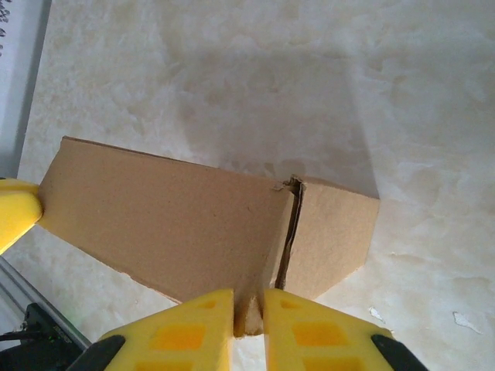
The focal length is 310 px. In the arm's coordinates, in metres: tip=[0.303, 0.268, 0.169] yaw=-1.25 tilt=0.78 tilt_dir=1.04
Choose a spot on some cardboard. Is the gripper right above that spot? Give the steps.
Cardboard: at (191, 229)
Spot straight below the gripper: (255, 301)
Offset right in the picture ~ -0.028 m
Offset up in the picture ~ 0.022 m
Picture right, in the arm's axes = (cos(yaw), sin(yaw)) = (cos(-1.25), sin(-1.25)) = (0.315, -0.949)
Picture up, in the arm's axes = (-sin(yaw), cos(yaw)) = (0.949, 0.315)
Move = offset right * picture right + offset up * picture up = -0.028 * (0.315, -0.949) + 0.022 * (0.949, 0.315) = (0.012, 0.034) m
Goal = tip + move = (0.303, 0.268) + (0.012, 0.034) = (0.315, 0.302) m
Distance to move = sqrt(0.012**2 + 0.034**2) = 0.036 m
Lined up (within 0.02 m)? 0.036 >= 0.02, so no
